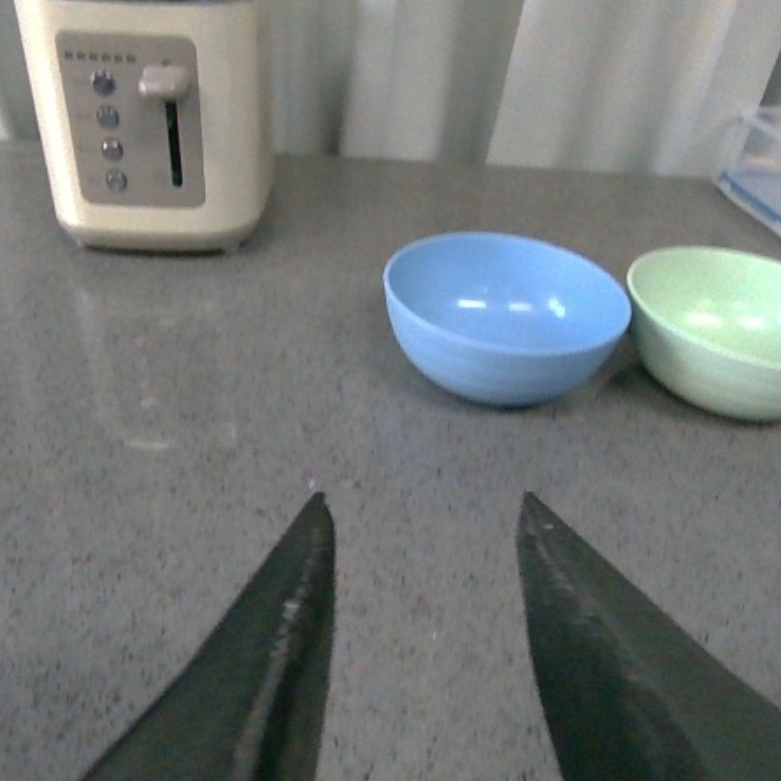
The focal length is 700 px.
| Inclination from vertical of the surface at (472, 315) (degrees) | 75 deg |
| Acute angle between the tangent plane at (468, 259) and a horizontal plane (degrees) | 73 deg |
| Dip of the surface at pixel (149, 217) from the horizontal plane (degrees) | 88 deg |
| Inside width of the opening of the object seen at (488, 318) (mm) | 128 mm |
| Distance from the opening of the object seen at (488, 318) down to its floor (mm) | 44 mm |
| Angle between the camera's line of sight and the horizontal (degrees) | 36 deg |
